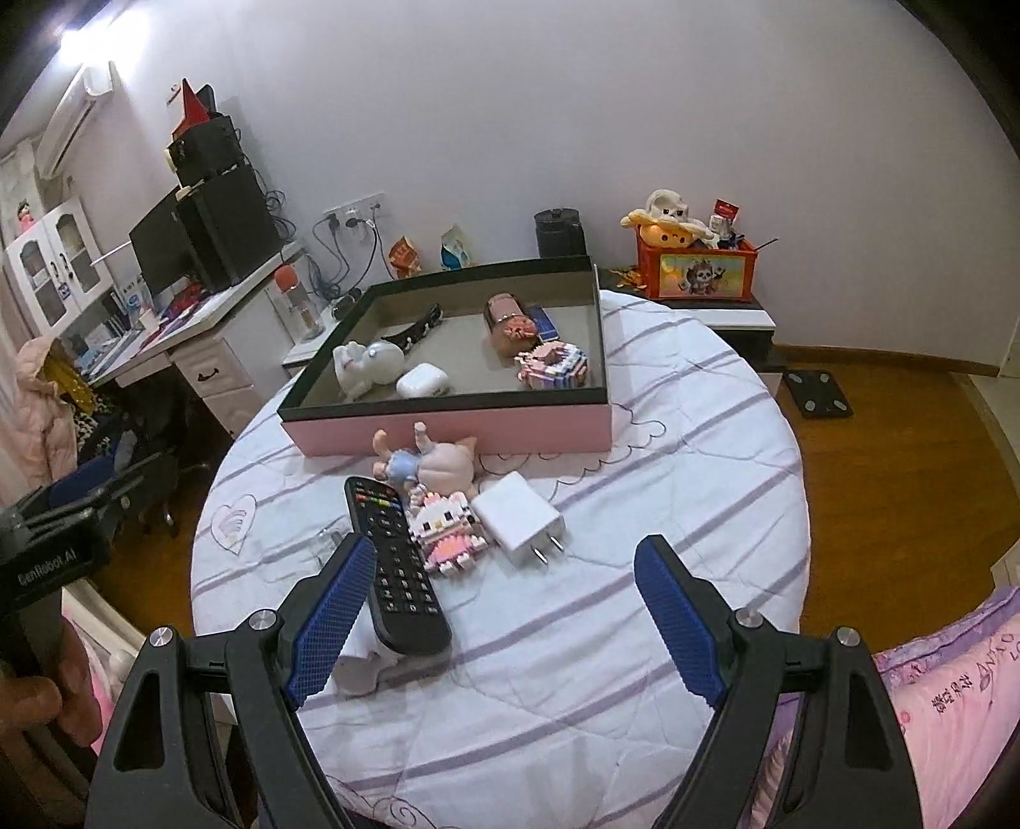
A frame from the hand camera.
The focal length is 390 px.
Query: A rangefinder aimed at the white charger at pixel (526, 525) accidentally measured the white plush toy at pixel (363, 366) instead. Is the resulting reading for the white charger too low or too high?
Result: too high
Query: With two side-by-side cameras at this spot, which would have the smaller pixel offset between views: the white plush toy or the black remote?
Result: the white plush toy
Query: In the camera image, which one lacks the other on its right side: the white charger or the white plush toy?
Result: the white charger
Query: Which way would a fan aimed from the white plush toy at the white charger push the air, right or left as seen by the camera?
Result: right
